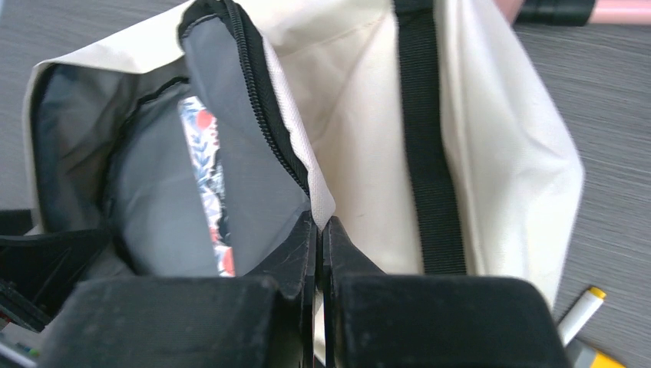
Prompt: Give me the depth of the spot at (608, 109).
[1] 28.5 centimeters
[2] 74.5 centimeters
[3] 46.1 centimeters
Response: [1]

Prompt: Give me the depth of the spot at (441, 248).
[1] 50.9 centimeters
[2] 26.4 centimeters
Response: [2]

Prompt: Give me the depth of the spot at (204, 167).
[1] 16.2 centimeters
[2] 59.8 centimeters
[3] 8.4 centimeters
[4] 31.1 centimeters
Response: [4]

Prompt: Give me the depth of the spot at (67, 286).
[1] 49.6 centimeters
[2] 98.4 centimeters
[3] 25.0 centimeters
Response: [3]

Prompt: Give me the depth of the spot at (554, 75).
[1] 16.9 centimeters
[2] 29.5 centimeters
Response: [2]

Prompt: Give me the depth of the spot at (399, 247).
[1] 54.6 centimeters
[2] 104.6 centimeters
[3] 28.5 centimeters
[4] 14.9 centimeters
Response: [3]

